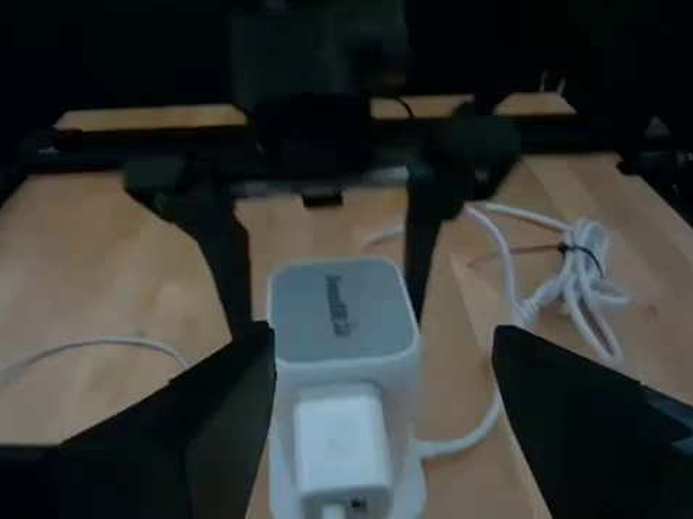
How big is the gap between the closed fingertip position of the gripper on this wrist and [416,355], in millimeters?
71

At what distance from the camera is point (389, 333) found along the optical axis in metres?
0.179

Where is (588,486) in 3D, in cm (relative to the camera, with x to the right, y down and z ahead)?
(3.8, 3.5, 7.2)

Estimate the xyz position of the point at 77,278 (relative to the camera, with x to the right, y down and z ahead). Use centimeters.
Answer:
(-24.2, 1.8, 41.5)

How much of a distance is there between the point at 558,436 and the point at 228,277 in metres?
0.171

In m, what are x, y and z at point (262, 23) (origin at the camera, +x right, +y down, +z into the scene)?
(-0.030, -0.085, 0.167)

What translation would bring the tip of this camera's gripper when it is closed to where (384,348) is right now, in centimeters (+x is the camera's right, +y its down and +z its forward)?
(0.6, 1.3, 6.4)

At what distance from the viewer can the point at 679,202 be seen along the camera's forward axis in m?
0.503

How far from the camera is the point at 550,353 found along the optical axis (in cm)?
8.7

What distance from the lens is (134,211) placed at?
0.491 meters

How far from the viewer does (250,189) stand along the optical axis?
234 millimetres

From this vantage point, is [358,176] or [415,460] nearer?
[358,176]

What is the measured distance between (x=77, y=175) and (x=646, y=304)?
606 mm

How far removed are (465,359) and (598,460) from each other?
0.935 feet

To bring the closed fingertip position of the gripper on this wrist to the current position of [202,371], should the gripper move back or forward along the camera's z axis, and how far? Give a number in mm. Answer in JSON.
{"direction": "back", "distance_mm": 30}

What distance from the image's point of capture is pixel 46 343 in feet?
1.181

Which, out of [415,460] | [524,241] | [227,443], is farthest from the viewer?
[524,241]

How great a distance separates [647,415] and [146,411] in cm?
6.9

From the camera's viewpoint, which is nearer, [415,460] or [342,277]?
[342,277]

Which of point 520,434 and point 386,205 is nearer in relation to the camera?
point 520,434

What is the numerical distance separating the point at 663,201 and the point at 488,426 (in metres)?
0.360

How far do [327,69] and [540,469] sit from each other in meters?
0.145

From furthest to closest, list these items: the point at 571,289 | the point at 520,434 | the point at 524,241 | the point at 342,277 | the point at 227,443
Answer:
the point at 524,241, the point at 571,289, the point at 342,277, the point at 520,434, the point at 227,443

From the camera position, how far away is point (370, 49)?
17.0cm

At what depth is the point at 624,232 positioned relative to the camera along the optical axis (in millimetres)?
460

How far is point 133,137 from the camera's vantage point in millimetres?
582

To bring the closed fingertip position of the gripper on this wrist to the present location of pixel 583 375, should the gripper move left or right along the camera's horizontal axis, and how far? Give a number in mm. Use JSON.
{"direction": "right", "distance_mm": 31}
